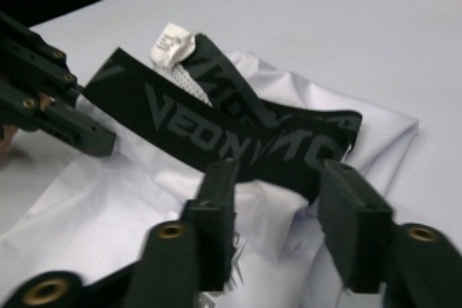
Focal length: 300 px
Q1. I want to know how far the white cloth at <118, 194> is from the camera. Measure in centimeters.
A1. 19.1 cm.

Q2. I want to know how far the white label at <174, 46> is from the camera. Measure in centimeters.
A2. 17.4 cm.

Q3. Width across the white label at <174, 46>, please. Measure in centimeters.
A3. 2.0 cm.

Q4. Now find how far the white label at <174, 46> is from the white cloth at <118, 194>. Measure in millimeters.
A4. 98 mm.

